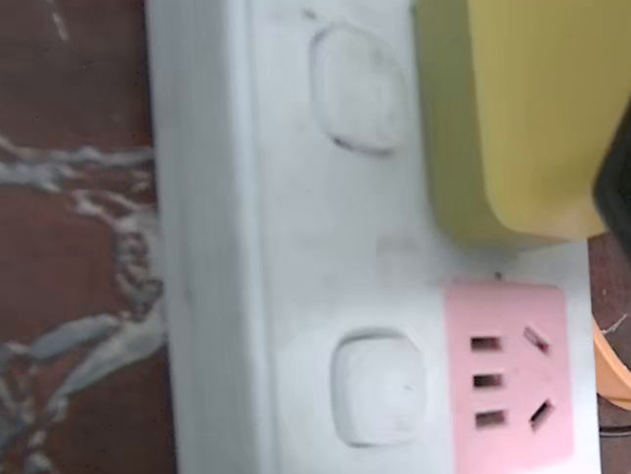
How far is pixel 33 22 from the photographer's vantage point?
11.9 cm

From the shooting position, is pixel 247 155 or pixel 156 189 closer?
pixel 247 155

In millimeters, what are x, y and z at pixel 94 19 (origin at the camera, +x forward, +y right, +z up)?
(124, -29, 29)

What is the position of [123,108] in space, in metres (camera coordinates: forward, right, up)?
(0.123, -0.026, 0.017)

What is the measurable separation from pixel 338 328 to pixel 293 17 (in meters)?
0.041

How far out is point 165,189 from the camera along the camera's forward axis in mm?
115

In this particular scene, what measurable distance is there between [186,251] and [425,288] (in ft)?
0.113

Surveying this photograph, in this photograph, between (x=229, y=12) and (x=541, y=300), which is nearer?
(x=229, y=12)

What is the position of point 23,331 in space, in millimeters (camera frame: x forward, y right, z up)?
(110, -37, -13)

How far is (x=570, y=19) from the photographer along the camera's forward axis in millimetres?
89

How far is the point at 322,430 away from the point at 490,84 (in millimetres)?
53

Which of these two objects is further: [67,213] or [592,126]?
[67,213]

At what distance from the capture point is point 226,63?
4.01 inches

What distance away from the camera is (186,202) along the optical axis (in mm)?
109

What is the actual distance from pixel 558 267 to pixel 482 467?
4.3 cm

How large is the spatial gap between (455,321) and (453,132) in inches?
1.13

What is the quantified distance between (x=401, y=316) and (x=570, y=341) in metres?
0.045

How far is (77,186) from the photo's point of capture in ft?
0.385

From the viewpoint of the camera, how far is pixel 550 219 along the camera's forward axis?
0.317 feet

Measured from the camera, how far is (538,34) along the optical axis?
94 millimetres

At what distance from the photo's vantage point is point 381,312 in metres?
0.103
